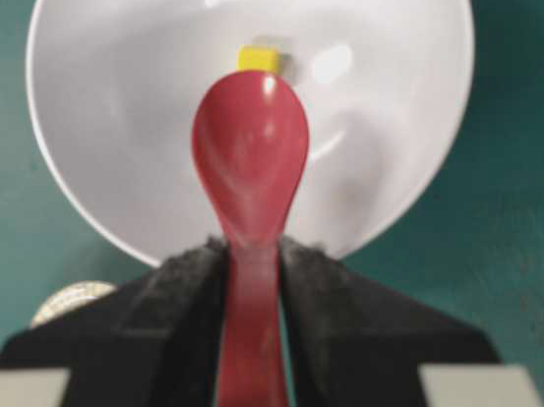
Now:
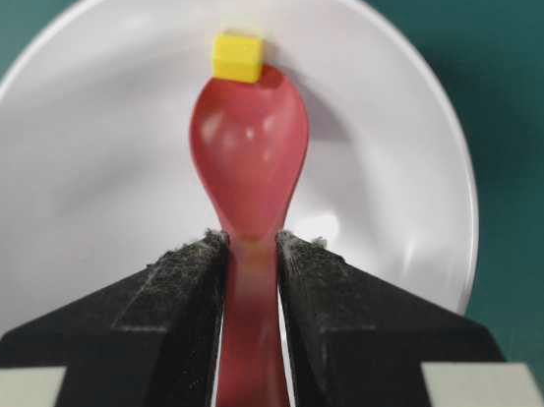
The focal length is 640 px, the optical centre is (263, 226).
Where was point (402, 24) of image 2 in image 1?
out of view
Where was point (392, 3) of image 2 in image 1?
out of view
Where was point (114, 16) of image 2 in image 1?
out of view
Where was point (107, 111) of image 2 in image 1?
out of view
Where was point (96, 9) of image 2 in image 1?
out of view
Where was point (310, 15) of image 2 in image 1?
out of view
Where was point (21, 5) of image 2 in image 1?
out of view
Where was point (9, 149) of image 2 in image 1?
out of view
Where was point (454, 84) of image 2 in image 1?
out of view
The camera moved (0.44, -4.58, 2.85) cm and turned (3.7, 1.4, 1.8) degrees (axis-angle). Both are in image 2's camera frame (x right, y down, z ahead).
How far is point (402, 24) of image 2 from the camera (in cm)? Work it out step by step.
Match in image 1: out of view, so can't triangulate
Depth by eye: about 24.7 cm
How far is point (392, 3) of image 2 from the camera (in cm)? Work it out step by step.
Match in image 1: out of view, so can't triangulate
Depth by eye: about 24.8 cm
